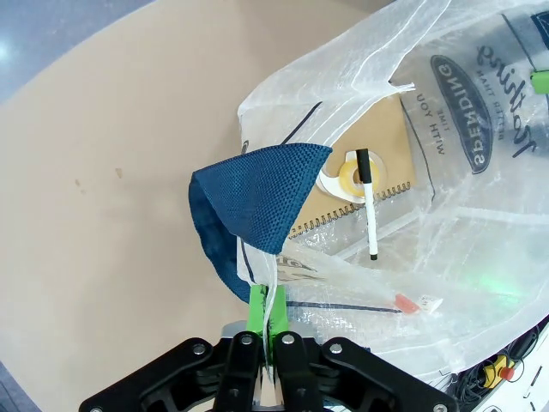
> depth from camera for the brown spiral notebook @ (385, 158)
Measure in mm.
386 millimetres
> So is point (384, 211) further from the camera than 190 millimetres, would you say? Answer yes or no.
Yes
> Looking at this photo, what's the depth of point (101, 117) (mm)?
327 millimetres
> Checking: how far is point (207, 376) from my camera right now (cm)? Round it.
9 centimetres
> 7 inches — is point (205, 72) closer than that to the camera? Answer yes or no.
No
